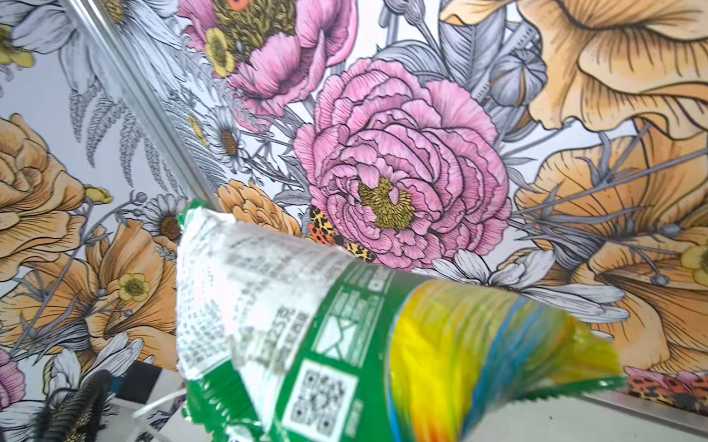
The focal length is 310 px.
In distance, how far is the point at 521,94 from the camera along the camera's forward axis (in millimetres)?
325

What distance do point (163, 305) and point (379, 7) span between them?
698mm

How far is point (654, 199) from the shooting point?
307mm

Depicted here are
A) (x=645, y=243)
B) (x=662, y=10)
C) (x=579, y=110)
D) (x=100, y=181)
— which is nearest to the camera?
(x=662, y=10)

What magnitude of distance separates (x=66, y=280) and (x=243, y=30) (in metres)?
0.521

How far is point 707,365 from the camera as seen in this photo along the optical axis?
362 mm

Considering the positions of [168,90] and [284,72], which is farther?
[168,90]

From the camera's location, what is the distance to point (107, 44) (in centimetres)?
60.3

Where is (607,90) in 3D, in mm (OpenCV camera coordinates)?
(230, -109, 289)

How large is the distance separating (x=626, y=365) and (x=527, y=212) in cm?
27.7

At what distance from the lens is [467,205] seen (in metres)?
0.419

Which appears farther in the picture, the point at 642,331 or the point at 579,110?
the point at 642,331

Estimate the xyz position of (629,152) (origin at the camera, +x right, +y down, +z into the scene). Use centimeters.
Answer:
(26.5, -6.0, 30.1)

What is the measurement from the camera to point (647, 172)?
300mm

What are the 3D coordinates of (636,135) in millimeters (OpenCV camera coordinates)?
(263, -73, 293)

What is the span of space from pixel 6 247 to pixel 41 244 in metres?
0.040

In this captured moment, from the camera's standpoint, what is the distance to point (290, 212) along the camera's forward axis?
2.097ft

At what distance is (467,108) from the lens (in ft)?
1.181

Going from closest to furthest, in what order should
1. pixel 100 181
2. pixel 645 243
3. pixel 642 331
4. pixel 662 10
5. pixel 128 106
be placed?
1. pixel 662 10
2. pixel 645 243
3. pixel 642 331
4. pixel 100 181
5. pixel 128 106

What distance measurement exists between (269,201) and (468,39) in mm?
462

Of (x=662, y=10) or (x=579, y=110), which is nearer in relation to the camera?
(x=662, y=10)

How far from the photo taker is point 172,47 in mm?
559

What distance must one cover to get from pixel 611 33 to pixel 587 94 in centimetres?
4.4
